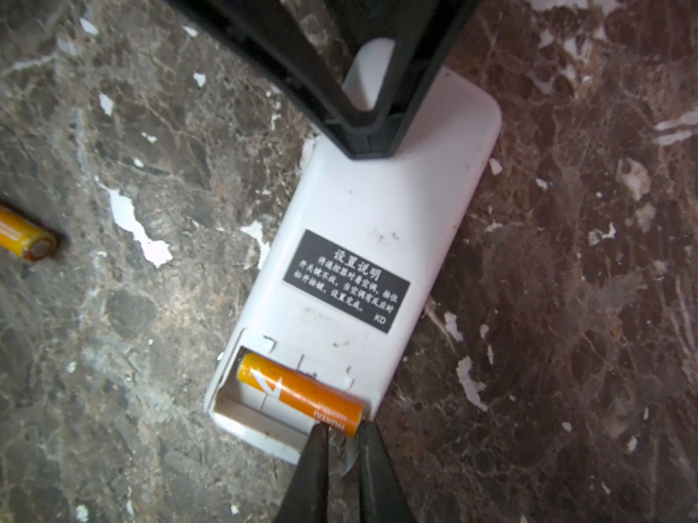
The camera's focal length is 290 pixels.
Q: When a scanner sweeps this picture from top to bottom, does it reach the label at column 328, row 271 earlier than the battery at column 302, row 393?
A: yes
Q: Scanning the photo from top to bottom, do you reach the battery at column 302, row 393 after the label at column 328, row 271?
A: yes
